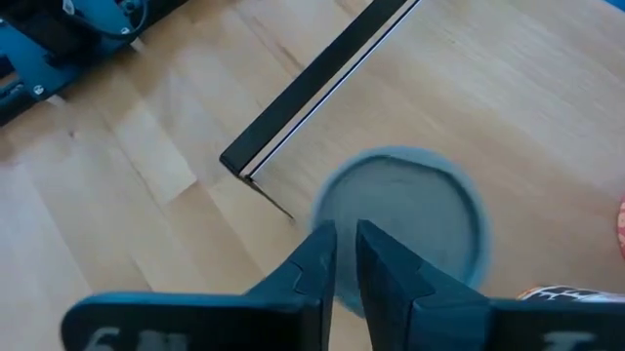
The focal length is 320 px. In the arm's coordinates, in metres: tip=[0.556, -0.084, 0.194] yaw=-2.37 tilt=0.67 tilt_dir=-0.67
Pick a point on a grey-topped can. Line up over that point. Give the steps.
Grey-topped can: pixel (410, 214)
Where the gripper would land: (349, 263)
Error right in the picture ≈ 0.025 m
Error up in the picture ≈ 0.007 m
Picture right, in the arm's axes = (cos(yaw), sin(yaw)) = (cos(-2.37), sin(-2.37)) = (-0.717, -0.697)
Picture up, in the arm's axes = (-sin(yaw), cos(yaw)) = (0.697, -0.717)
Move = error right × picture right + error up × picture up = 0.025 × (-0.717, -0.697) + 0.007 × (0.697, -0.717) = (-0.013, -0.022) m
Target = tip + move = (0.556, -0.084) + (-0.013, -0.022) = (0.543, -0.106) m
Length of the move = √((-0.013)² + (-0.022)²) = 0.026 m
Lined up to begin with (within 0.02 m)? 0.026 ≥ 0.02, so no
